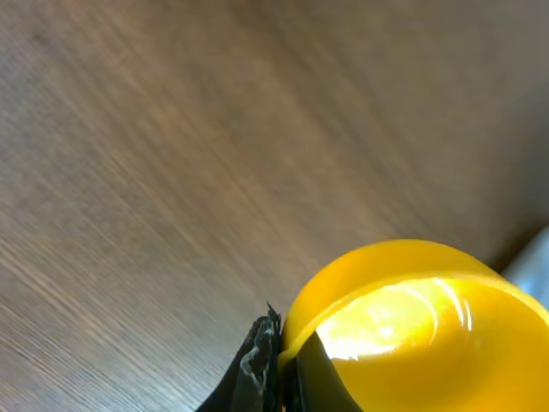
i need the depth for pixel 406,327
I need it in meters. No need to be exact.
Roughly 0.11 m from the viewpoint.
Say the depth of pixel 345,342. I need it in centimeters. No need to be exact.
Pixel 345,342 sits about 11 cm away.
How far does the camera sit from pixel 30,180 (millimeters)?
Approximately 180 mm.
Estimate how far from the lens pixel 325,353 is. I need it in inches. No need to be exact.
Somewhere near 3 in.
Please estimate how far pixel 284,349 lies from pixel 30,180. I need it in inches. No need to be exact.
About 6 in apart.
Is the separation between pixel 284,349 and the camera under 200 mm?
Yes.
